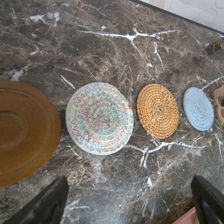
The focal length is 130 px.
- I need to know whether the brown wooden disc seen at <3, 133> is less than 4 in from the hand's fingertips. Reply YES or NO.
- NO
